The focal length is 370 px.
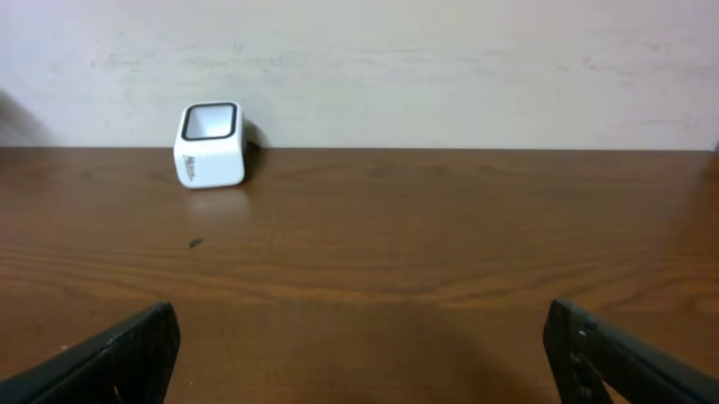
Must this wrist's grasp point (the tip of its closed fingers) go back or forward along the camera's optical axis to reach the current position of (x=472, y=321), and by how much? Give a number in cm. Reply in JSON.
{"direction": "forward", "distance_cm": 20.7}

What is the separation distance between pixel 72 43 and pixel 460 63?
0.594 metres

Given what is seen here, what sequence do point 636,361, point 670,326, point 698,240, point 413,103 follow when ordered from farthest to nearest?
point 413,103 → point 698,240 → point 670,326 → point 636,361

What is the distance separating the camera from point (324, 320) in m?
0.305

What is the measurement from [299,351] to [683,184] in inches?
21.93

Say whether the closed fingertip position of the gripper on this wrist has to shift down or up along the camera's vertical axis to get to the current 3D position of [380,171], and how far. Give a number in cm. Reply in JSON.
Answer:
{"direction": "up", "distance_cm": 7.8}

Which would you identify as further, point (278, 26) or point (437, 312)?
point (278, 26)

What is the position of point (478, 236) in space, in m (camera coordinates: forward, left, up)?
(0.401, -0.134, -0.039)

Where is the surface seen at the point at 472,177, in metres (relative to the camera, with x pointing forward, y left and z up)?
(0.520, -0.166, 0.032)

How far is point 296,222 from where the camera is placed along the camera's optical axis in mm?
429

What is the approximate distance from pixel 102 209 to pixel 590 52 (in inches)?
27.73

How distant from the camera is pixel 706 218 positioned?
0.426 meters

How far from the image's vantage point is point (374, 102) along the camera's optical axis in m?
0.579

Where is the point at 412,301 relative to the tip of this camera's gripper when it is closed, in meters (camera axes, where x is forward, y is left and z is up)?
(0.227, -0.050, -0.054)

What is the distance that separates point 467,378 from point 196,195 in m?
0.396

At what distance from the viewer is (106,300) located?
328 millimetres

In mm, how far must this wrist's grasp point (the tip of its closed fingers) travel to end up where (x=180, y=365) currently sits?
237

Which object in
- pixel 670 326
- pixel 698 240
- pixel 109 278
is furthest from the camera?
pixel 698 240

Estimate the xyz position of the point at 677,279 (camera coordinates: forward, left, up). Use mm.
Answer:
(339, -302, -75)

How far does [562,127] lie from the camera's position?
1.912ft

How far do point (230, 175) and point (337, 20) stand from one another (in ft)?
0.879

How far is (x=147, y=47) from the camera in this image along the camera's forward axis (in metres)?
0.554

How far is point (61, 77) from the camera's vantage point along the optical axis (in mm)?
585

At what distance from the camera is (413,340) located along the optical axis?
287mm

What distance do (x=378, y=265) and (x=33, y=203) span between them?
466 mm

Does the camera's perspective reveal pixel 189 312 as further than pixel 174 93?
No
